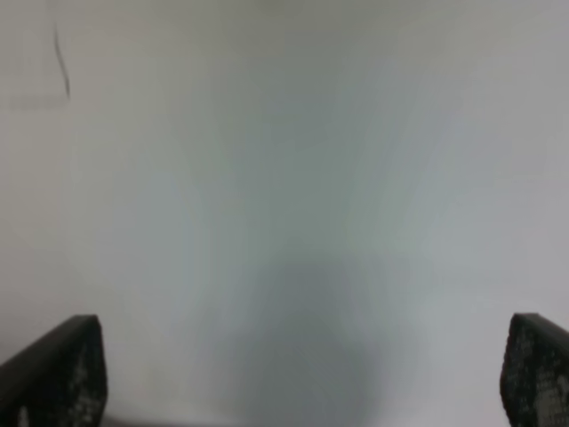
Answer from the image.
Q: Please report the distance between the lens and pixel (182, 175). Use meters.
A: ~0.309 m
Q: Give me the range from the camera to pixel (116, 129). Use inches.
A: ~12.0 in
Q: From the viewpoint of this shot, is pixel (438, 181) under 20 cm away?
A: No
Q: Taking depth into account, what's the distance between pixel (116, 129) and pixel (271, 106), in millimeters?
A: ~90 mm
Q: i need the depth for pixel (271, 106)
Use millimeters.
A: ~295 mm
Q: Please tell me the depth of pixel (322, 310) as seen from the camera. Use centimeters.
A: ~32.5 cm
